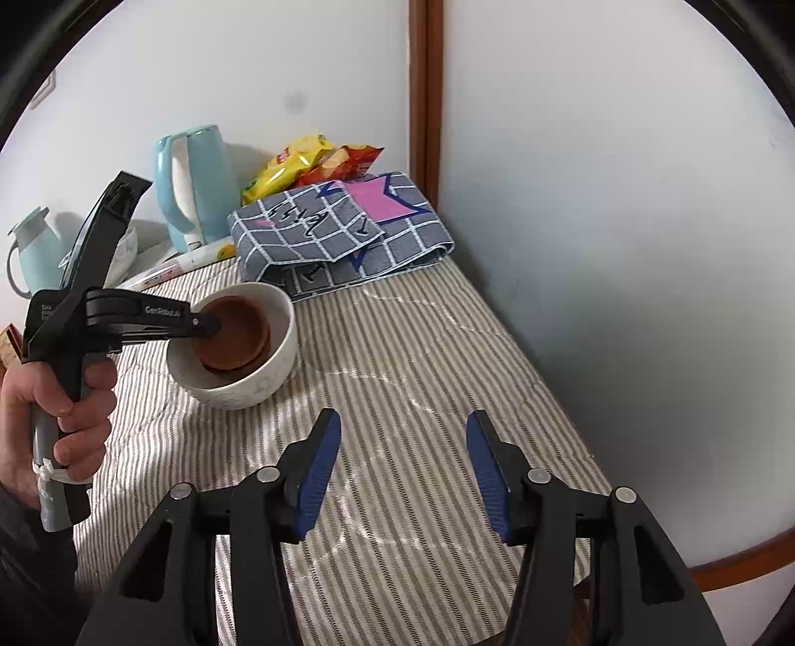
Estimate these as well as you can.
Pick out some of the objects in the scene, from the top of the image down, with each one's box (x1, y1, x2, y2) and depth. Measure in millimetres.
1. light blue kettle: [155, 125, 240, 252], 340 mm
2. yellow snack bag: [242, 135, 334, 205], 411 mm
3. red snack bag: [293, 145, 383, 187], 394 mm
4. gray plaid cloth: [229, 172, 454, 301], 346 mm
5. gray plaid cloth: [74, 258, 611, 646], 171 mm
6. white ceramic bowl: [166, 282, 298, 409], 182 mm

